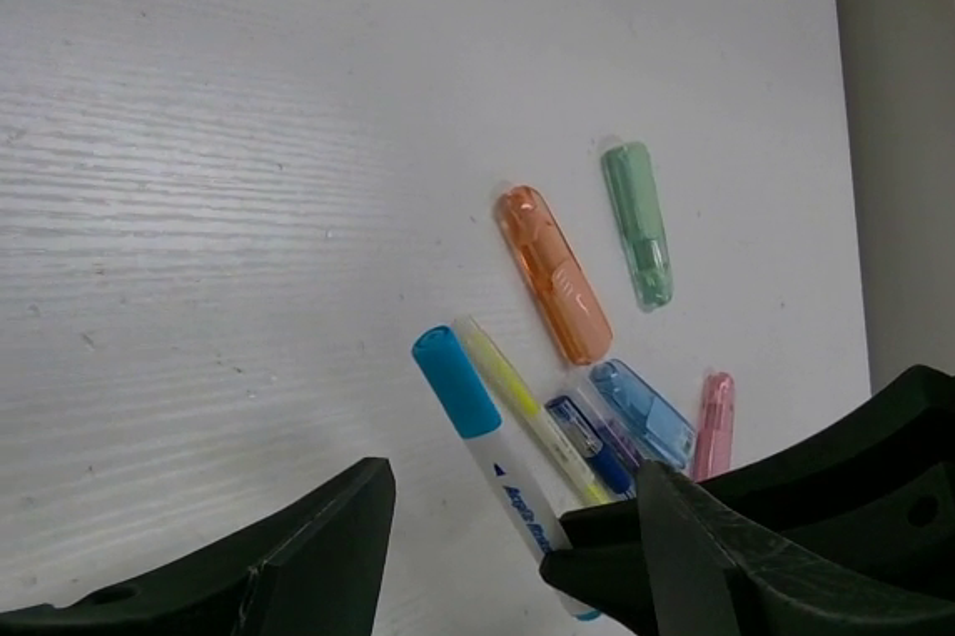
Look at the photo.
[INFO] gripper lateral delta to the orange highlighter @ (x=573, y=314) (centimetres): right by 2
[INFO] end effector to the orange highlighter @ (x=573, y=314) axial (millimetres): 133
